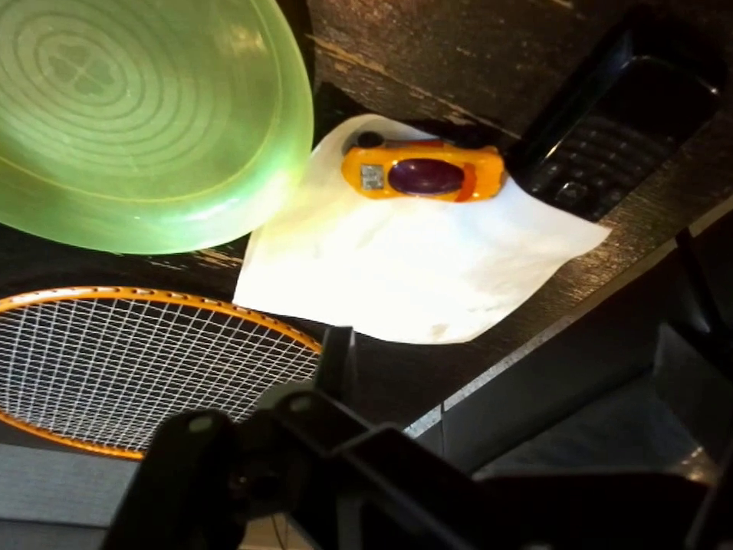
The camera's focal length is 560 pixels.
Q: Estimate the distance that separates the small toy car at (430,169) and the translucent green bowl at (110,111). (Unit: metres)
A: approximately 0.143 metres
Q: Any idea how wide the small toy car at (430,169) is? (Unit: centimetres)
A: approximately 2.6 centimetres
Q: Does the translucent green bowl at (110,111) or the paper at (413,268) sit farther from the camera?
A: the paper
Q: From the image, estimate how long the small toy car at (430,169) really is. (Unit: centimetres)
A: approximately 7.5 centimetres
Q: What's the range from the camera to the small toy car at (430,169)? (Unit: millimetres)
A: approximately 254 millimetres
